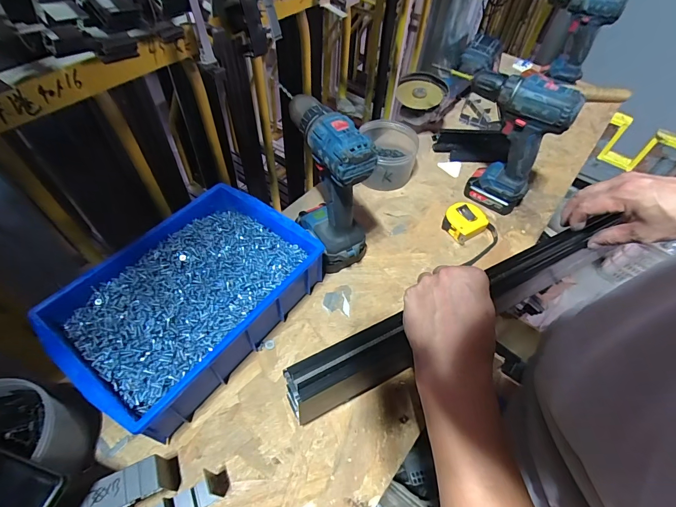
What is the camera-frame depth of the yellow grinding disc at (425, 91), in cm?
71.2
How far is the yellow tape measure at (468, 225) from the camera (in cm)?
60.1
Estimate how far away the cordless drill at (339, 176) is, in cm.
49.2
